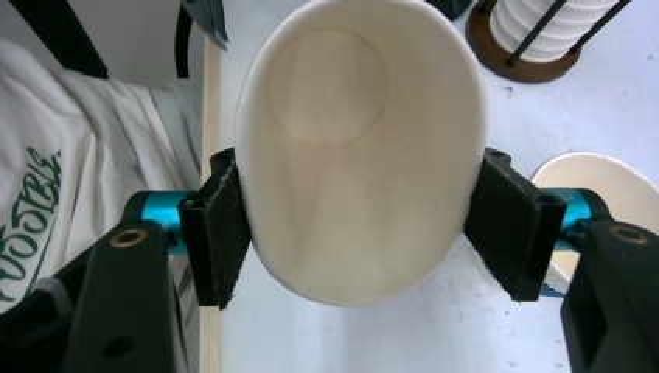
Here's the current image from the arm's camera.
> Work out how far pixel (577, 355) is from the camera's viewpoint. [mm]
It's roughly 67 millimeters from the lens.
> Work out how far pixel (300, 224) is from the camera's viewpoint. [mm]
It's roughly 116 millimeters from the lens.
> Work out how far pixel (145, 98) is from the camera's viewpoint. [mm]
It's roughly 359 millimeters from the lens.
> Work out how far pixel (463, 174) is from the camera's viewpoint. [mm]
It's roughly 100 millimeters from the lens.
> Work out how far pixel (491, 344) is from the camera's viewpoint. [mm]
It's roughly 228 millimeters from the lens.
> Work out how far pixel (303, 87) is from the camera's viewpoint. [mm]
It's roughly 148 millimeters from the lens.
